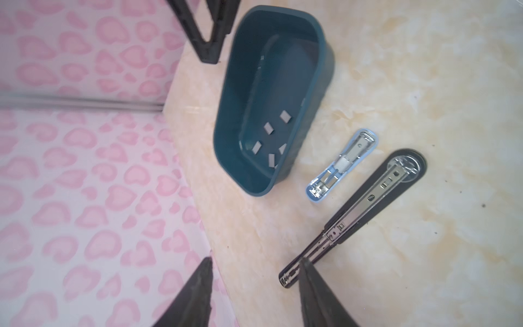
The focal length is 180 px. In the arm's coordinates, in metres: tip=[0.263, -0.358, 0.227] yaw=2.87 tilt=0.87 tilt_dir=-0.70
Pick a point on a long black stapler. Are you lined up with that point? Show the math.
Long black stapler: at (368, 198)
Going straight down, the gripper lands at: (364, 192)
Gap right in the image ~ 0.005 m
Gap up in the image ~ -0.006 m
Image right, in the arm's axes = (cos(yaw), sin(yaw)) = (cos(2.87), sin(2.87)) = (-0.963, 0.268)
Image up, in the arm's axes = (-sin(yaw), cos(yaw)) = (-0.268, -0.963)
Move = gap right * image right + gap up * image up = 0.005 * (-0.963, 0.268) + (-0.006) * (-0.268, -0.963) = (-0.003, 0.007) m
Target = tip + move = (0.263, -0.358) + (-0.003, 0.007) = (0.260, -0.351) m
Distance to move = sqrt((-0.003)**2 + 0.007**2) = 0.008 m
Lined up (within 0.02 m)? 0.008 < 0.02, so yes
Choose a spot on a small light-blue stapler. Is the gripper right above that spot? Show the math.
Small light-blue stapler: at (342, 164)
Going straight down, the gripper lands at: (364, 192)
Gap right in the image ~ -0.031 m
Gap up in the image ~ 0.027 m
Image right, in the arm's axes = (cos(yaw), sin(yaw)) = (cos(2.87), sin(2.87)) = (-0.963, 0.268)
Image up, in the arm's axes = (-sin(yaw), cos(yaw)) = (-0.268, -0.963)
Move = gap right * image right + gap up * image up = -0.031 * (-0.963, 0.268) + 0.027 * (-0.268, -0.963) = (0.023, -0.034) m
Target = tip + move = (0.263, -0.358) + (0.023, -0.034) = (0.286, -0.392) m
Distance to move = sqrt(0.023**2 + (-0.034)**2) = 0.041 m
Lined up (within 0.02 m)? 0.041 >= 0.02, so no
